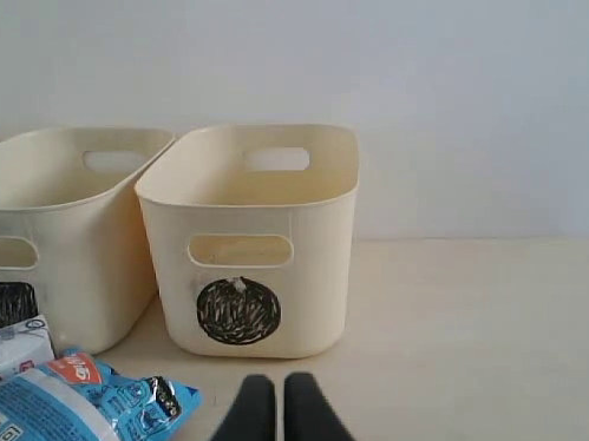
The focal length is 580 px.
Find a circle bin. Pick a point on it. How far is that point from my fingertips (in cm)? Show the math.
Where the fingertips would meet: at (280, 412), depth ~ 12.0 cm
Circle bin: at (286, 264), depth ~ 43.5 cm
Ahead = object depth - fingertip depth = 43.5 - 12.0 = 31.5 cm
Right of the fingertips ~ 0.3 cm
Down from the fingertips ~ -2.7 cm
Distance = sqrt(ahead**2 + right**2 + down**2) = sqrt(31.5**2 + 0.3**2 + (-2.7)**2) = 31.6 cm
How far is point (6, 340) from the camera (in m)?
0.426
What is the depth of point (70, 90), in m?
0.628
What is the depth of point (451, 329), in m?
0.522
